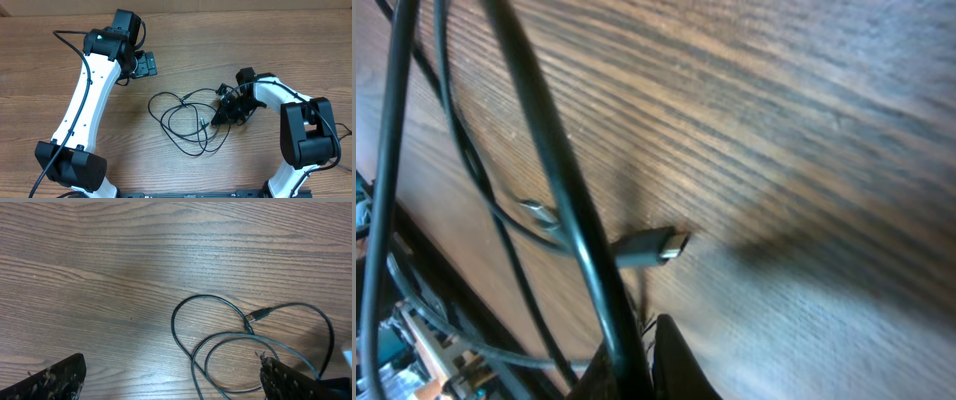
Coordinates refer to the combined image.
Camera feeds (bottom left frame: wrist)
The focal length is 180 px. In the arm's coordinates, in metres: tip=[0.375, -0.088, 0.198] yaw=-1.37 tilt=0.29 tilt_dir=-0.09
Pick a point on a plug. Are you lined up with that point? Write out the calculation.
Plug: pixel (258, 315)
Where the gripper would land: (165, 300)
Offset right in the picture ≈ 0.159 m
Offset up in the picture ≈ -0.026 m
Picture right, in the arm's axes = (cos(yaw), sin(yaw)) = (cos(-1.37), sin(-1.37)) = (0.199, -0.980)
Picture up, in the arm's axes = (-sin(yaw), cos(yaw)) = (0.980, 0.199)
Move = offset right × picture right + offset up × picture up = 0.159 × (0.199, -0.980) + (-0.026) × (0.980, 0.199) = (0.006, -0.161) m
New position = tip + move = (0.375, -0.088) + (0.006, -0.161) = (0.381, -0.249) m
Distance to move = √(0.006² + (-0.161)²) = 0.161 m
Lined up (within 0.02 m)? 0.161 ≥ 0.02, so no
